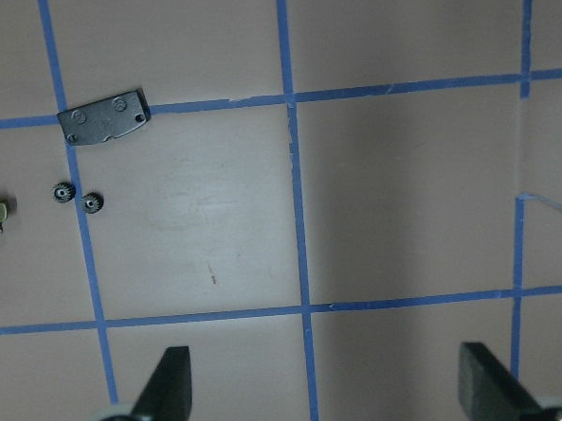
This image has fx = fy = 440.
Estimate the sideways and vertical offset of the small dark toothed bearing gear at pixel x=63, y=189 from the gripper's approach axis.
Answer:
It's 10 in to the left and 1 in up.
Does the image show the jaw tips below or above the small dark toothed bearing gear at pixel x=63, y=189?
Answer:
The jaw tips appear below the small dark toothed bearing gear at pixel x=63, y=189 in the image.
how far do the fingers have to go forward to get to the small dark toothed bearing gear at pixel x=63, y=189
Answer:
13 in forward.
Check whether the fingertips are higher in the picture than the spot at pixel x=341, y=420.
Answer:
Yes.
